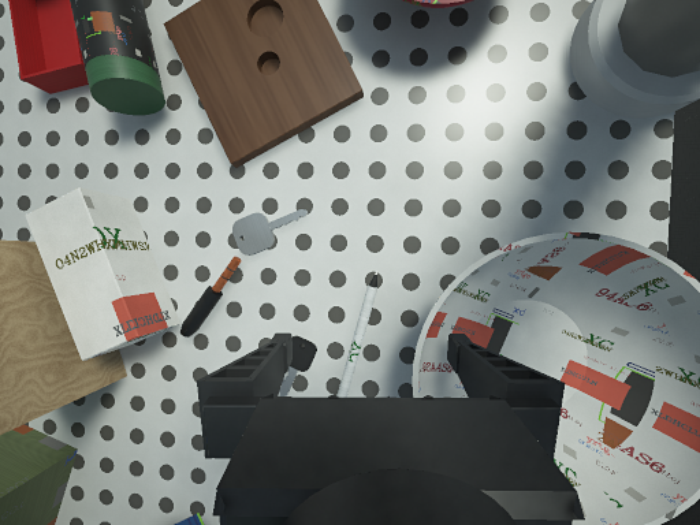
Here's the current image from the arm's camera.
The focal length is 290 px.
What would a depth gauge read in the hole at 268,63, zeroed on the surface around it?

0.3 inches

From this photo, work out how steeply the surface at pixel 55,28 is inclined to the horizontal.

0°

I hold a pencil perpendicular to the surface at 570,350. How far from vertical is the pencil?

0°

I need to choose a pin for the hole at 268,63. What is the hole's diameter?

0.7 inches

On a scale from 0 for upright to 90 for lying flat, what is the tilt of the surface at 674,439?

34°

